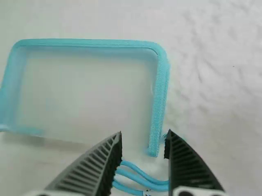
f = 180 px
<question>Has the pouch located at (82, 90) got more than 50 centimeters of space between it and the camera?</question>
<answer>No</answer>
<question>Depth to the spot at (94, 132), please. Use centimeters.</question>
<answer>About 22.8 centimeters</answer>
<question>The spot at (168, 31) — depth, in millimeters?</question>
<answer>About 209 millimeters</answer>
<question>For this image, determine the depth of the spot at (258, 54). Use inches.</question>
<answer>About 7.5 inches</answer>
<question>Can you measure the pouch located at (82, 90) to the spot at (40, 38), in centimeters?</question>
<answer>About 9.1 centimeters</answer>
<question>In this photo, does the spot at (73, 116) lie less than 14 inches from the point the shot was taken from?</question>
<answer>Yes</answer>
